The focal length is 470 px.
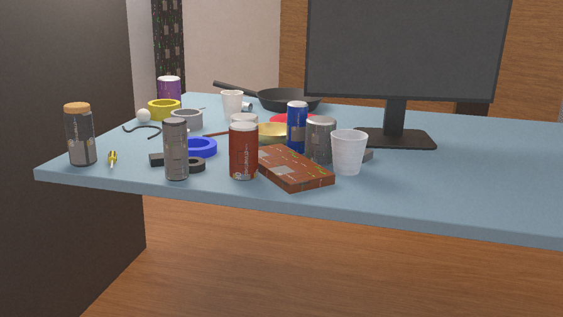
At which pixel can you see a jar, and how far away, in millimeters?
(80, 134), 1059 millimeters

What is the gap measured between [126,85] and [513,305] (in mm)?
1780

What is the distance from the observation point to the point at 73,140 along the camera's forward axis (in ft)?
3.48

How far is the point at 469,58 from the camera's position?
1263 millimetres

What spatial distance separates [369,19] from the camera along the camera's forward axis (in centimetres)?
123.7

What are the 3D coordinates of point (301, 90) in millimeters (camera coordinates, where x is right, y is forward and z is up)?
(75, 1763, 257)

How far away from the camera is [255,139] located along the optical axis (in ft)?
3.35

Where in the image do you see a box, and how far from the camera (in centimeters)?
(291, 169), 105.1 centimeters

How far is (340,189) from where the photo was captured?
1.02 meters

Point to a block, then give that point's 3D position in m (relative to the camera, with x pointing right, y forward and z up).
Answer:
[156, 160], at (-0.293, 1.101, -0.004)

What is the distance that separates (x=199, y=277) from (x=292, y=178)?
1.15 metres

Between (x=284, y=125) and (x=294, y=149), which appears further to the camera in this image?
(x=284, y=125)

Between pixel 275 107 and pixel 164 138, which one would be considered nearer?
pixel 164 138

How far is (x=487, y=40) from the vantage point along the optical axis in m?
1.25

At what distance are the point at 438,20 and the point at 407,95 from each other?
0.689 feet

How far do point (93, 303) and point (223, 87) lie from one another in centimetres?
97.2

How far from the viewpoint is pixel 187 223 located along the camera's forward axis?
2.42 m

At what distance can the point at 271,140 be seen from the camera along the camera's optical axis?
1.24 metres

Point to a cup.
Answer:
(231, 102)

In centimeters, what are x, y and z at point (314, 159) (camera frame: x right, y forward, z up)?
(8.0, 113.4, -0.2)

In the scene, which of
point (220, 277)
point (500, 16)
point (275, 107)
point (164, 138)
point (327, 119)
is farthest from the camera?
point (220, 277)
